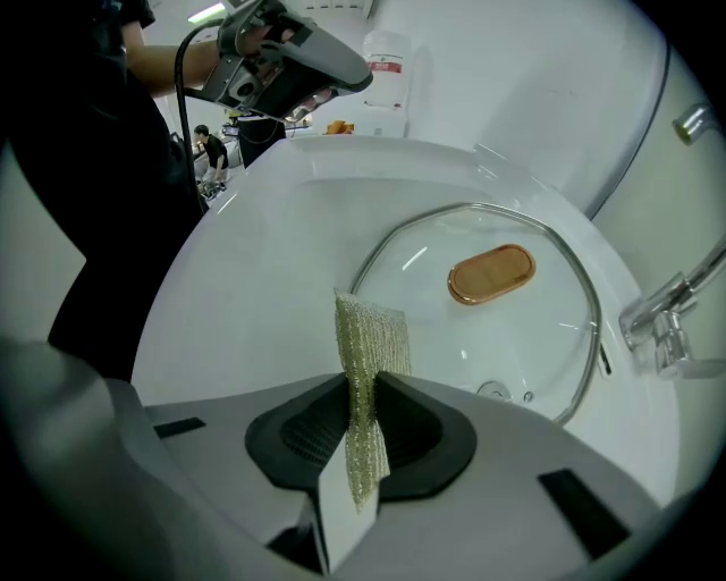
Pixel x=355, y=253 or pixel x=387, y=426: which one is farther away from the camera? Use a full sentence.

In terms of distance to the camera, between pixel x=355, y=253 and pixel x=387, y=426 the larger belongs to pixel x=355, y=253.

How far apart, point to point, are pixel x=473, y=406 and pixel x=355, y=253? Use a full sentence.

A straight line from pixel x=473, y=406 to pixel x=355, y=253 would be 21.6 centimetres long.

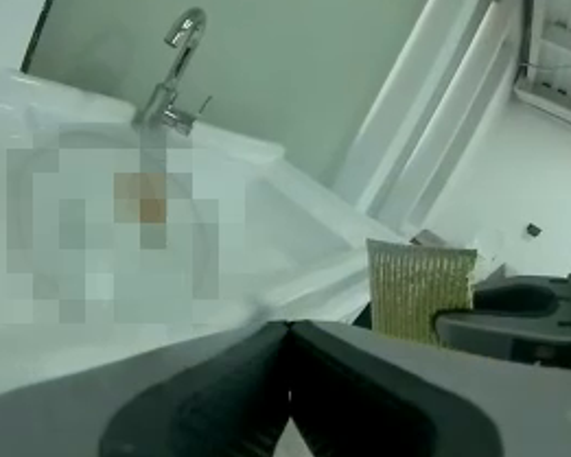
Pixel x=272, y=302 or pixel x=289, y=158: which one is farther away from the camera? Use a full sentence.

In terms of distance to the camera, between pixel x=272, y=302 and pixel x=289, y=158 the larger belongs to pixel x=289, y=158.

How far apart, point to point, are pixel x=478, y=44 and pixel x=156, y=90? Use a full sentence.

A straight line from pixel x=478, y=44 to pixel x=156, y=90 would be 282.2 centimetres long.

